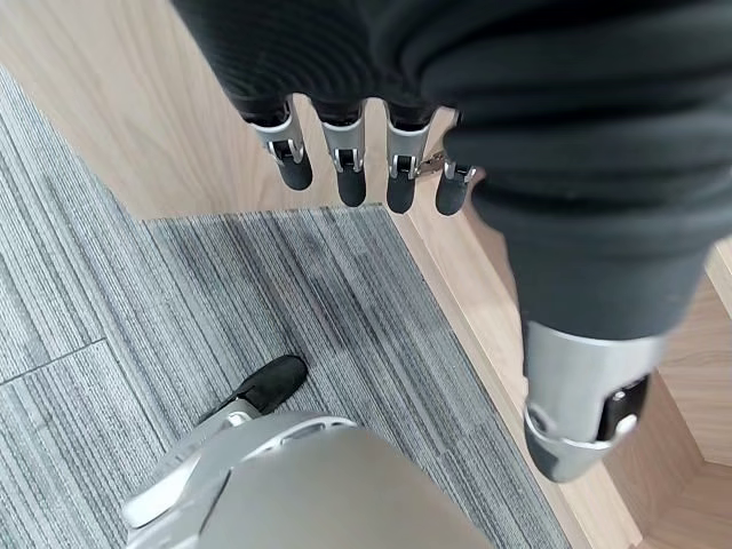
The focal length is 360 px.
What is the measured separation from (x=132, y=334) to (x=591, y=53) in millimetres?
635

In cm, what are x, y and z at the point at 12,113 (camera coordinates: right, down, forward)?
(-55.7, -27.8, 54.3)

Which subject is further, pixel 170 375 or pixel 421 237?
pixel 421 237

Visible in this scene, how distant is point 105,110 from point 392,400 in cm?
55.4

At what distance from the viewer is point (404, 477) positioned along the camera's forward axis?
147 mm

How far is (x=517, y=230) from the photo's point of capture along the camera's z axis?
0.064m

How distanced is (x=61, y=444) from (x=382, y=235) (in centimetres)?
58.7

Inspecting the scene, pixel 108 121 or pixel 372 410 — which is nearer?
pixel 108 121

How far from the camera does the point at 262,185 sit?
20.17 inches

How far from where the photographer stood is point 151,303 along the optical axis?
0.554 m

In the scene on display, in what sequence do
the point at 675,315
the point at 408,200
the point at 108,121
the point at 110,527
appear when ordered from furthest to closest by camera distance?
the point at 110,527, the point at 108,121, the point at 408,200, the point at 675,315

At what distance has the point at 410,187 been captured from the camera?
173 mm

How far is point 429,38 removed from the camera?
0.054m

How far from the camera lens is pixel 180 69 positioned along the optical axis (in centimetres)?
29.9

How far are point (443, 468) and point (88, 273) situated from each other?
0.658 m

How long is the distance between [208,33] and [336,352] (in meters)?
0.579

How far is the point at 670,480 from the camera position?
691mm

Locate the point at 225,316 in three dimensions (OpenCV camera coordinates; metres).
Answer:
(-0.241, 0.036, 0.582)

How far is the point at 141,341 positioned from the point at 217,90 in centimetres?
39.2

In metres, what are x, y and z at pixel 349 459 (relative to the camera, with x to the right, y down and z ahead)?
(-0.011, 0.071, 0.155)

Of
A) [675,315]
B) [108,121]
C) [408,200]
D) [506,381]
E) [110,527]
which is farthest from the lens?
[506,381]

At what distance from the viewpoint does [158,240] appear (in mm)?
572

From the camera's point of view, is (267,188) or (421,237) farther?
(421,237)
